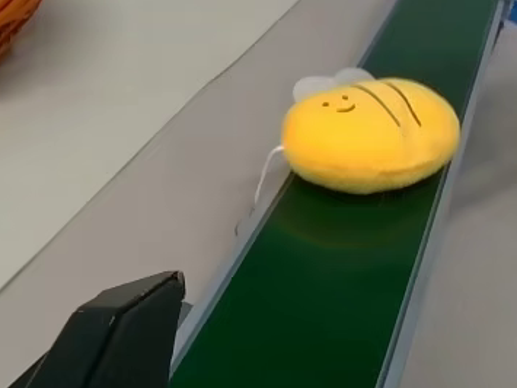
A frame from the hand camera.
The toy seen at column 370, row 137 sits 29 cm from the camera.
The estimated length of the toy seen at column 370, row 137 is 9 cm.
